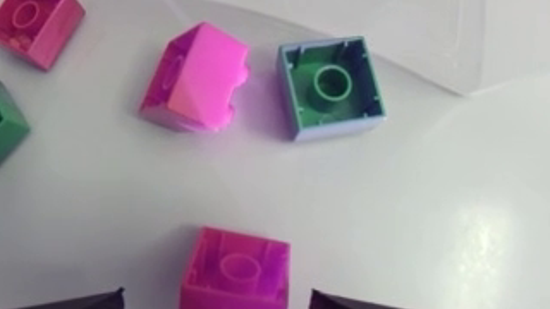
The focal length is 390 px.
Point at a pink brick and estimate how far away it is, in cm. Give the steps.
Location: (239, 268)
Edges: (184, 275), (287, 295)
Apparent size = √((287 − 184)² + (295 − 275)²) = 105 px
Physical size ≈ 3.1 cm
Depth = focal length × physical size ÷ apparent size = 390 × 3.1 ÷ 105 = 11.5 cm
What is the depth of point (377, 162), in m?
0.14
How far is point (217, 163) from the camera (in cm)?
14.7
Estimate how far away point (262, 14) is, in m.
0.15
